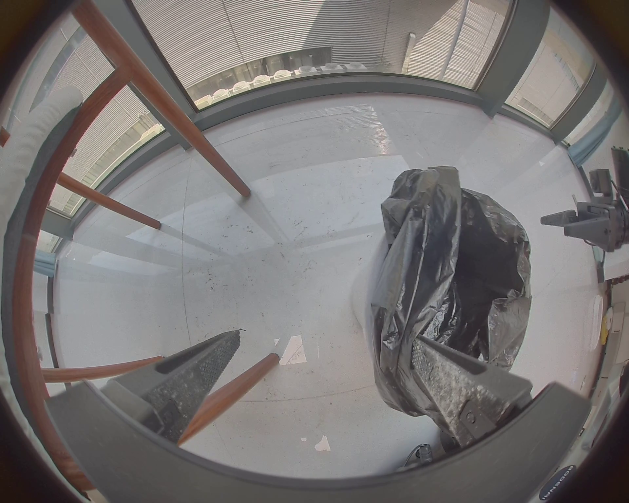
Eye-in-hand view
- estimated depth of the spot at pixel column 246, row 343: 35.2 centimetres
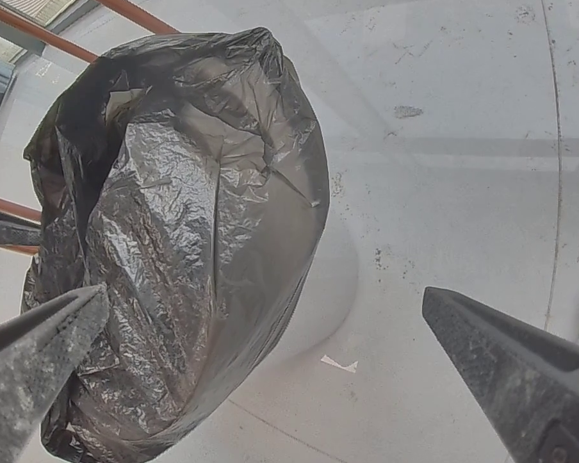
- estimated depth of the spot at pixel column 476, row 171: 30.2 centimetres
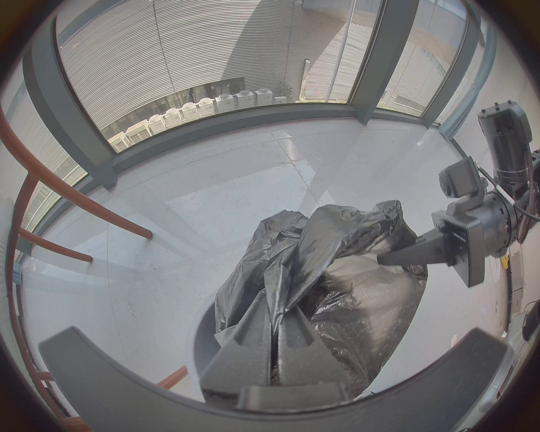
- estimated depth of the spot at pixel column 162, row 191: 45.2 centimetres
